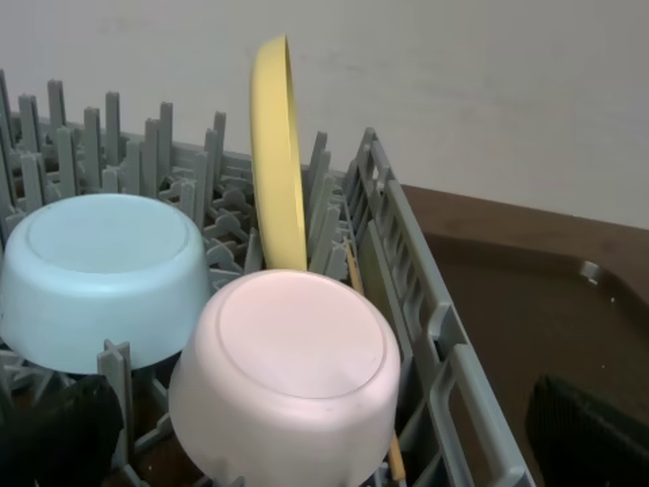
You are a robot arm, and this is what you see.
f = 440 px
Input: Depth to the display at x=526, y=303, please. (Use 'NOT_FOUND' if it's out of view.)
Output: NOT_FOUND
Input: At which pixel can you see the plain pale wall, and how far away, in cm? (Use 'NOT_FOUND' if it's out of view.)
Output: x=530, y=94, 57.9 centimetres
